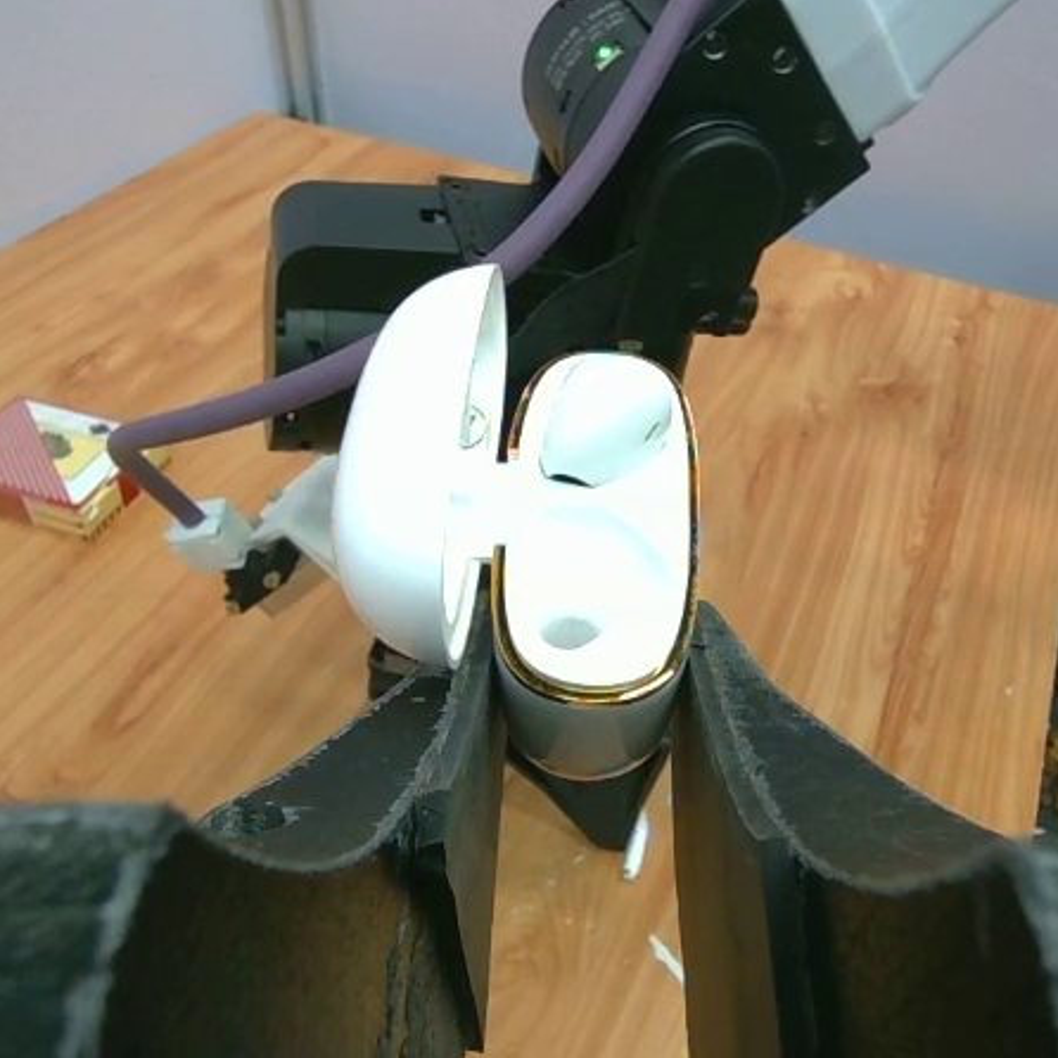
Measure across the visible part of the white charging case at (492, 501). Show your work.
Physical size ≈ 4.2 cm
Opposite edges: (350, 416), (694, 622)
Size in pixels = √((694 - 350)² + (622 - 416)²) = 401 px
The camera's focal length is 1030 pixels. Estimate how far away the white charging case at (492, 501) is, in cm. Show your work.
Depth = focal length × physical size / size in pixels = 1030 × 4.2 / 401 = 10.8 cm
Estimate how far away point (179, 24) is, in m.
0.783
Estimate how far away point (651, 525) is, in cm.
11.6
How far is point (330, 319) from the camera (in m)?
0.258
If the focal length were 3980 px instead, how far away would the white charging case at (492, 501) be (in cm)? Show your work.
Depth = focal length × physical size / size in pixels = 3980 × 4.2 / 401 = 41.7 cm
